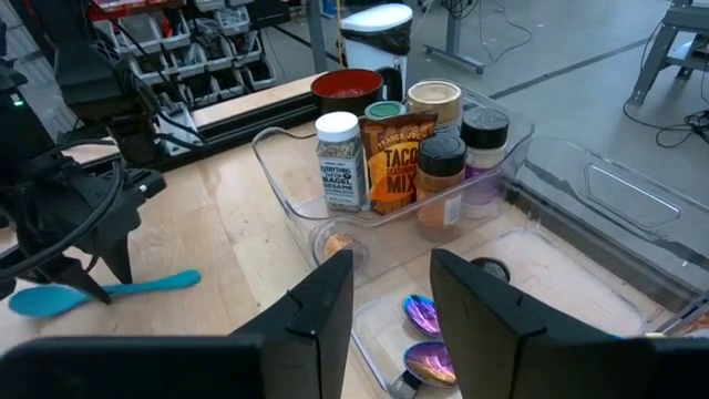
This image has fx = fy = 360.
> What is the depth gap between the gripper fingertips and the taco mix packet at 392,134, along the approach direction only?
25.9 centimeters
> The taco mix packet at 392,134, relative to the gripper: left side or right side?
right
